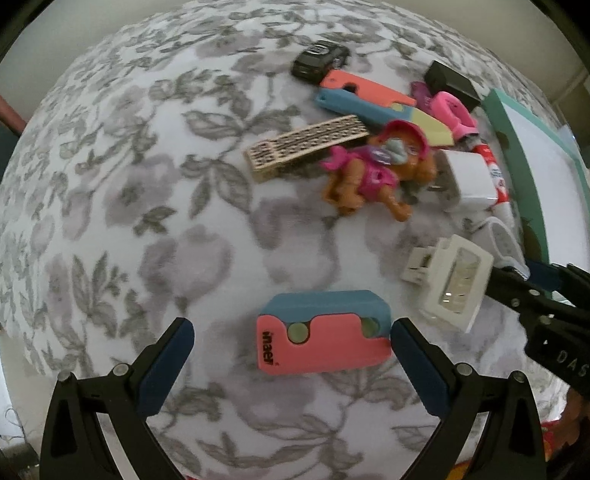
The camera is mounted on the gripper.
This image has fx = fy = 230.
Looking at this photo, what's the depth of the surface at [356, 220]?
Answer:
140 millimeters
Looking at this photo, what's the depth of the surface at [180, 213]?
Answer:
141 millimeters
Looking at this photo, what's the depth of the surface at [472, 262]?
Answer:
107 millimeters
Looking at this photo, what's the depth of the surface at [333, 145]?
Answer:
137 millimeters
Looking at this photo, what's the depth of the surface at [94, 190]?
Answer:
147 millimeters
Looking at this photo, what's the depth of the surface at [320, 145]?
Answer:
137 millimeters
